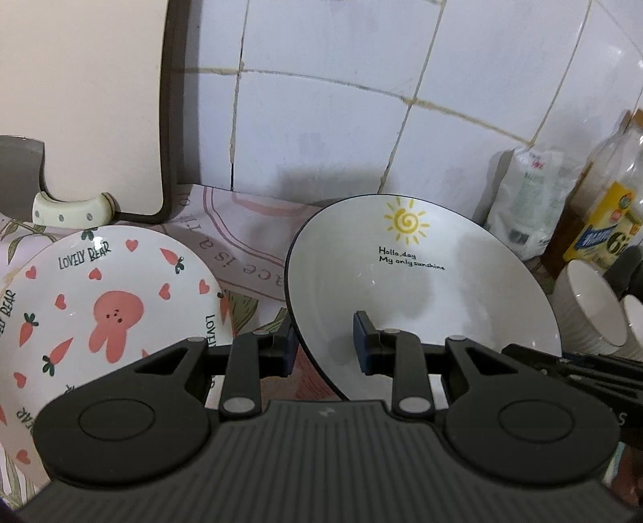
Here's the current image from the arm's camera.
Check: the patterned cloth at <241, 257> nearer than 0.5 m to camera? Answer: yes
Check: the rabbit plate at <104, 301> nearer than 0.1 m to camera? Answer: no
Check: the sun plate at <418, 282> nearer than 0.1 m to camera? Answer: no
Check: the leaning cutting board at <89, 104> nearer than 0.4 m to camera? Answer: yes
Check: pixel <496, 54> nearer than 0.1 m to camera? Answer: no
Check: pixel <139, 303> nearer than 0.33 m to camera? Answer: yes
